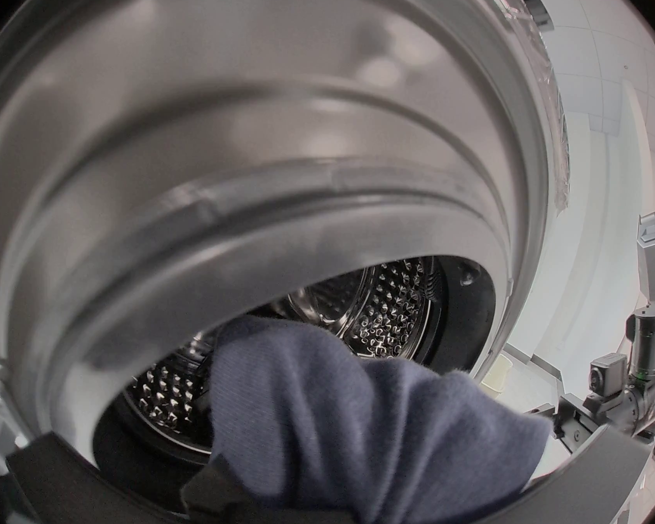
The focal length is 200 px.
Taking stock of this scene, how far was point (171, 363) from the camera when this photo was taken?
29.7 cm

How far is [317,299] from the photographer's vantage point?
1.365 ft

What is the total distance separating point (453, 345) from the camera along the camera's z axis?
0.17m

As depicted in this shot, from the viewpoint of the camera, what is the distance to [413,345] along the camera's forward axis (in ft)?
0.78

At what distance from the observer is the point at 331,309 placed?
1.429ft
